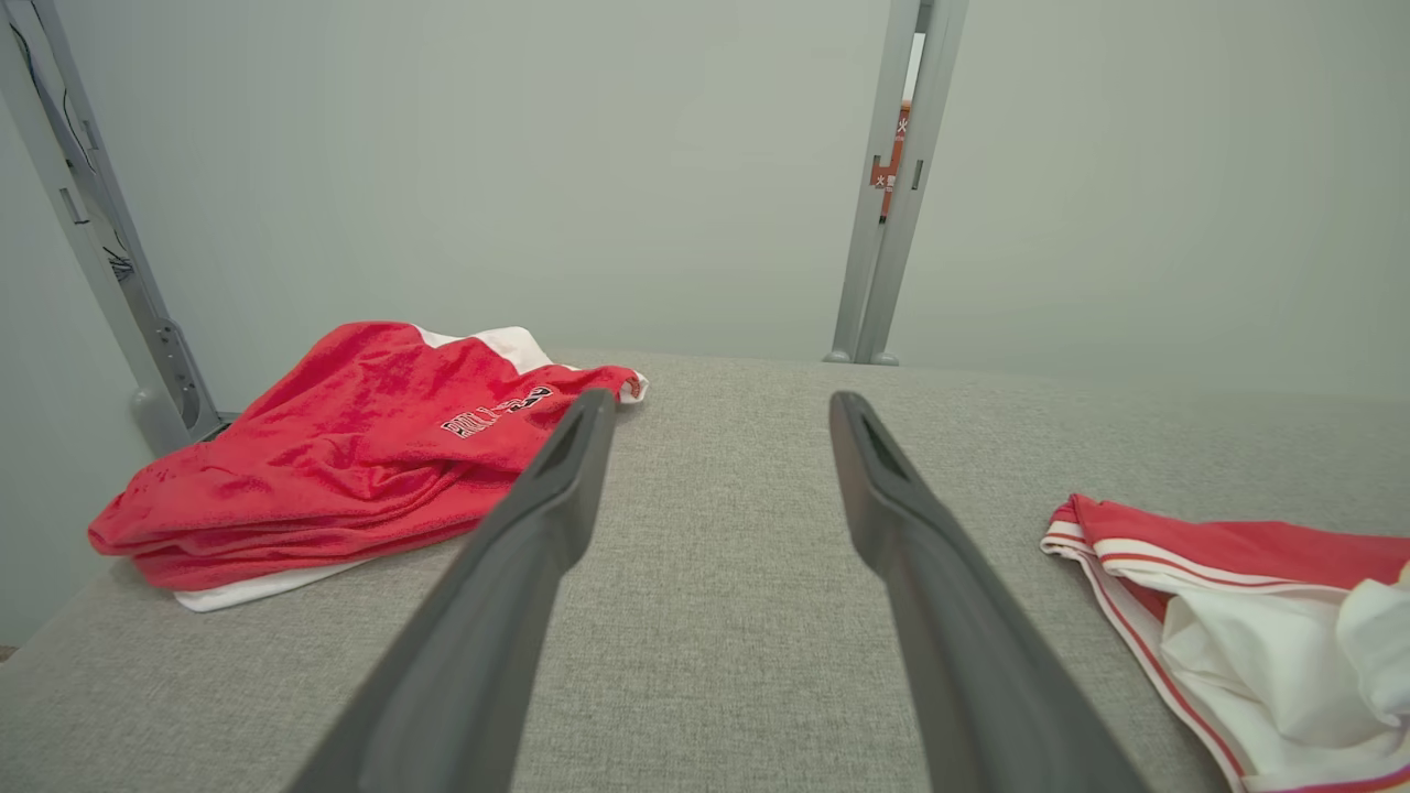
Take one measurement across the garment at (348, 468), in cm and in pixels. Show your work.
True size ≈ 24.0 cm
Edges: (178, 592), (531, 336)
Apparent size = √((531 - 178)² + (592 - 336)²) = 436 px
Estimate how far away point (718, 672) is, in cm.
20.7
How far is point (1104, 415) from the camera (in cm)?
39.2
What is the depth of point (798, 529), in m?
0.270
